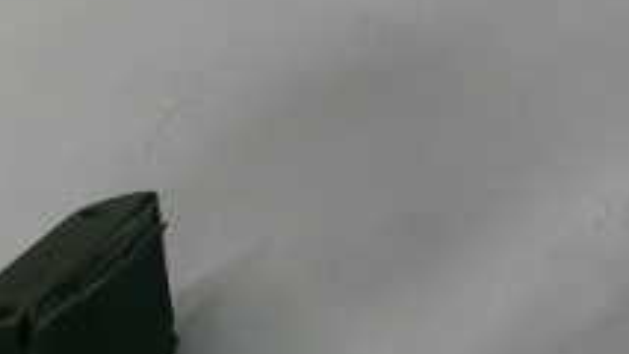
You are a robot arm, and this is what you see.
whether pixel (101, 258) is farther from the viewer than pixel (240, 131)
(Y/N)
N
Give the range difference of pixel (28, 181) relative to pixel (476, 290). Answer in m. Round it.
Something like 0.02 metres.
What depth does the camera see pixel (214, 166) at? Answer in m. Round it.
It's about 0.12 metres away.
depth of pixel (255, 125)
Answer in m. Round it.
That's 0.13 metres.
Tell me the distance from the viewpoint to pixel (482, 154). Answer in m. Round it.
Depth: 0.12 metres.
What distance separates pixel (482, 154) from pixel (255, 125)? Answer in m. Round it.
I'd say 0.04 metres.
